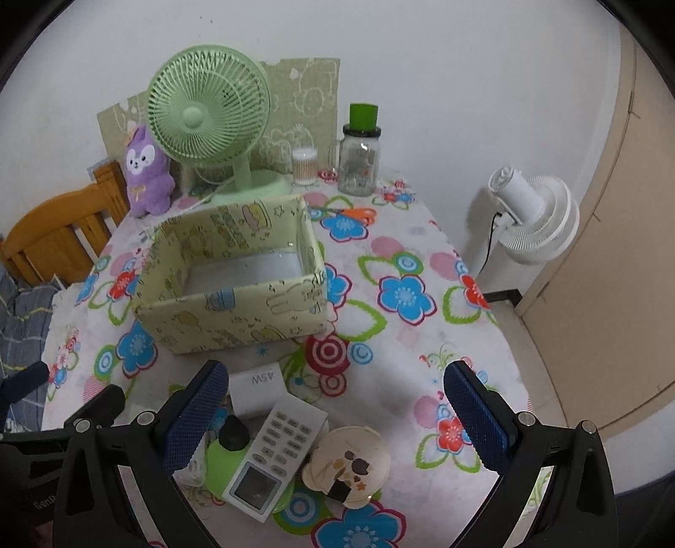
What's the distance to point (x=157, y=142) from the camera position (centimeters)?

Close to 30.8 centimeters.

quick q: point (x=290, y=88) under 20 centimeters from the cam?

nope

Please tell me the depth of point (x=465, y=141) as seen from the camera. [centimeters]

Close to 55.4 centimeters.

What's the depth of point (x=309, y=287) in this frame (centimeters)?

The depth is 22.8 centimeters.

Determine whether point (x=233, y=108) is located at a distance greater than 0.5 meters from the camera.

nope

